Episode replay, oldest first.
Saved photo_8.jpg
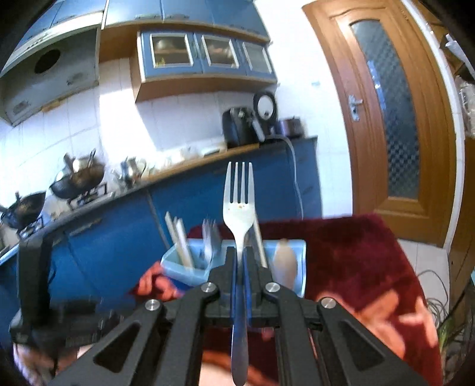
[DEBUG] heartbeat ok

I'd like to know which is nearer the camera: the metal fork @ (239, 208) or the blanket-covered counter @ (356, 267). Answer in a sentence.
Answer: The metal fork is nearer the lens.
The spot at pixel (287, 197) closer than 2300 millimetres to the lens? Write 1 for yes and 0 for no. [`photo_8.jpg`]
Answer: 1
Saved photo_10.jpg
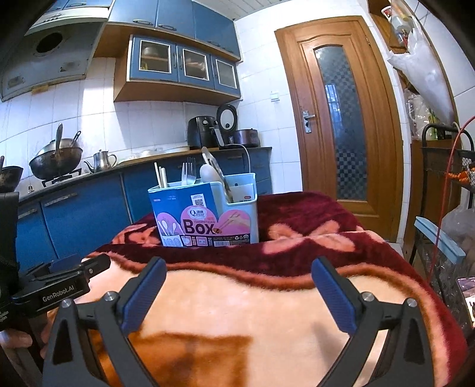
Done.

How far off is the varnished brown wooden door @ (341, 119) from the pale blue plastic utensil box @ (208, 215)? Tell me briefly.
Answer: 1343 millimetres or so.
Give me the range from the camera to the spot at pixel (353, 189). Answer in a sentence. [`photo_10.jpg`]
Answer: I'd say 1213 millimetres.
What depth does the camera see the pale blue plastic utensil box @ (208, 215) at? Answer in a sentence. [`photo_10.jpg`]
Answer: Its depth is about 282 millimetres.
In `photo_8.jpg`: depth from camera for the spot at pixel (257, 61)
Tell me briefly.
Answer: Around 1120 millimetres.
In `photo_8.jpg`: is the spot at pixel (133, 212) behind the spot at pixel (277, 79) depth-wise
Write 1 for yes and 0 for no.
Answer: 0
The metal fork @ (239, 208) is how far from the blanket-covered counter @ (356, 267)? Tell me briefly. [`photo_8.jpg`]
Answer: Best guess: 264 millimetres.
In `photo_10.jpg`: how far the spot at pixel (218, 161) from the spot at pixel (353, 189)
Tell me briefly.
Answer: Around 1034 millimetres, point to point.
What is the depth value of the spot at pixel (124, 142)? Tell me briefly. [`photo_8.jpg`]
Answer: 939 millimetres or so.
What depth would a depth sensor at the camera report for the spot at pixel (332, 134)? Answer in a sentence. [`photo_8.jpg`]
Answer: It's about 1160 millimetres away.
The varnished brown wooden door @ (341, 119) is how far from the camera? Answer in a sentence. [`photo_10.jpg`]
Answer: The varnished brown wooden door @ (341, 119) sits about 1098 millimetres away.
